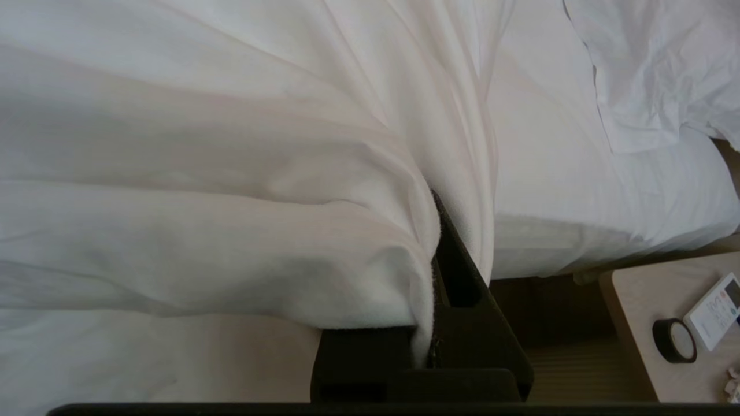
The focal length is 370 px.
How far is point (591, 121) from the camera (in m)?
0.450
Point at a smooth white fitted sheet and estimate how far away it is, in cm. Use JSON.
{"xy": [597, 207], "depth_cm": 42.8}
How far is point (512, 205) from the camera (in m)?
0.378
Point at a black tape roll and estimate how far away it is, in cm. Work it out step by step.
Location: (669, 328)
Edge pixels: (672, 318), (676, 363)
Span in the image = √((676 − 672)² + (363 − 318)²) = 45 px
Physical span ≈ 5.4 cm
Distance = focal length × physical span ÷ span in the image = 370 × 5.4 ÷ 45 = 44.4 cm
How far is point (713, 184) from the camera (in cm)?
53.9
